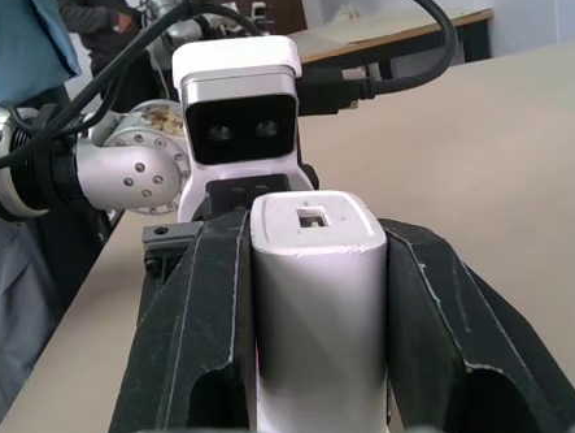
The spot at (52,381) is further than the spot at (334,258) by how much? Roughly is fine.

Roughly 19 centimeters.

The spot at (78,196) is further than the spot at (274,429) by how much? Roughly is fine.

Roughly 21 centimeters.

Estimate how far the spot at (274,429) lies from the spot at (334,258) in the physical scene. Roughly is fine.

Somewhere around 3 centimeters.

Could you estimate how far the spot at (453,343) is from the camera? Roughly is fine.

It's about 6 centimeters away.

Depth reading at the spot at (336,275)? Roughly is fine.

8 centimeters, roughly.

